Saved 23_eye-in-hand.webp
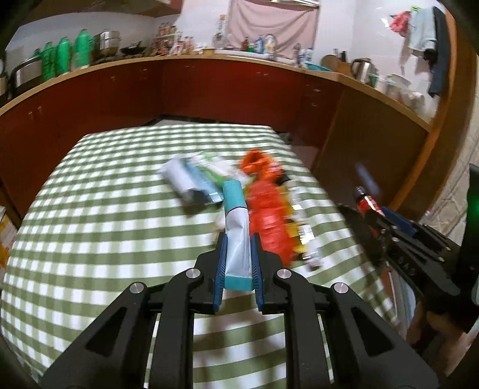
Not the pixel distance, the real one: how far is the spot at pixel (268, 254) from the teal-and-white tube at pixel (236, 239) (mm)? About 28 mm apart.
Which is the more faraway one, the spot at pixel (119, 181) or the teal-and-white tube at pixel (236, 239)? That would be the spot at pixel (119, 181).
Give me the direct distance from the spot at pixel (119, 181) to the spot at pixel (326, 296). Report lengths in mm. Straight line: 277 mm.
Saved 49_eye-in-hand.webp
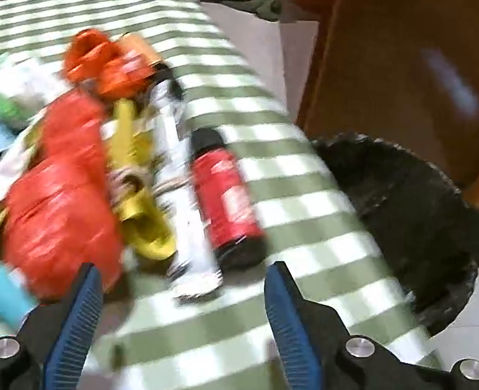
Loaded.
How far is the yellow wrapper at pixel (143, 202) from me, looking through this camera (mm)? 156 mm.
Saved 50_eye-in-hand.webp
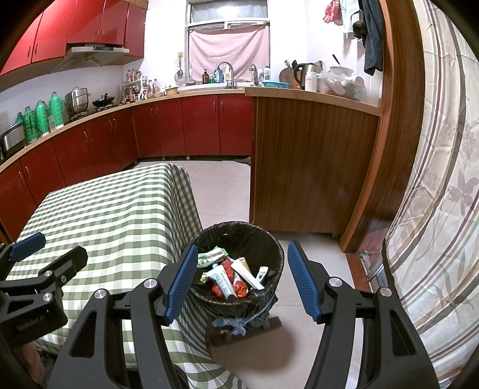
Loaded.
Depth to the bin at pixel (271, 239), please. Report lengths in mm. Roughly 414 mm.
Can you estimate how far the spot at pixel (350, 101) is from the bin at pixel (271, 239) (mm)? Approximately 601 mm.
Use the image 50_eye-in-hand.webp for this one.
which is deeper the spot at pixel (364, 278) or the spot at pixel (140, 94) My answer is the spot at pixel (140, 94).
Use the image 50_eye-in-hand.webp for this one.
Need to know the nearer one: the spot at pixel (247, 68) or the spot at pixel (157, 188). the spot at pixel (157, 188)
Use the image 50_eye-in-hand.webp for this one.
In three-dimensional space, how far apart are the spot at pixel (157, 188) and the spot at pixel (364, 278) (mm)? About 1014 mm.
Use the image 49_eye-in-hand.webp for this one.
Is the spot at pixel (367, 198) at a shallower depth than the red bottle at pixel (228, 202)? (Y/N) N
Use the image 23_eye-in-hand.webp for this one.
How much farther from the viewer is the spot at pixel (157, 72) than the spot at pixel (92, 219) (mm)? I'd say 1266 mm.
